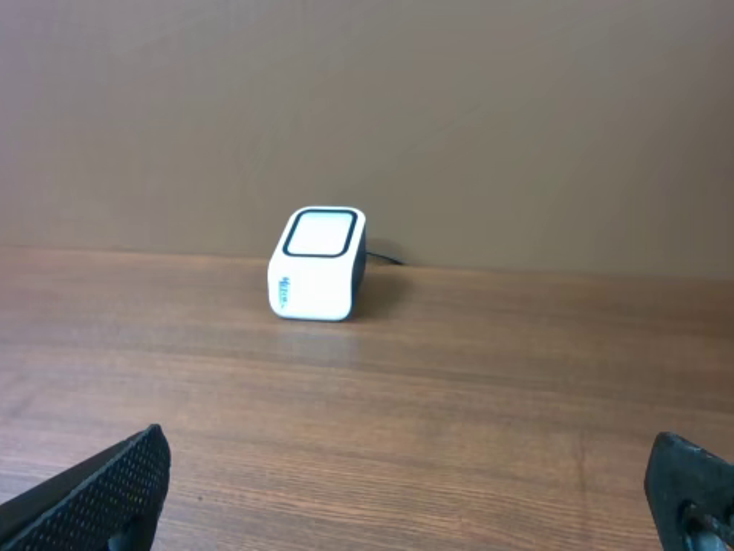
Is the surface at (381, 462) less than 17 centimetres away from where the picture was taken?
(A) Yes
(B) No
B
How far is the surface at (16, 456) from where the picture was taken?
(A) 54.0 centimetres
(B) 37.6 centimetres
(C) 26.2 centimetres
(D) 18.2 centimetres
B
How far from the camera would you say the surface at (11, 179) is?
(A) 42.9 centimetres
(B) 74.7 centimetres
B
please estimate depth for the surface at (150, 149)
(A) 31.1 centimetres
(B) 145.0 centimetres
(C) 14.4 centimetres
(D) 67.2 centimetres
D
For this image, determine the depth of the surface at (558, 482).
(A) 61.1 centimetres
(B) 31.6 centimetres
B
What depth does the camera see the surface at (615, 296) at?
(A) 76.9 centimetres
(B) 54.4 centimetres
B
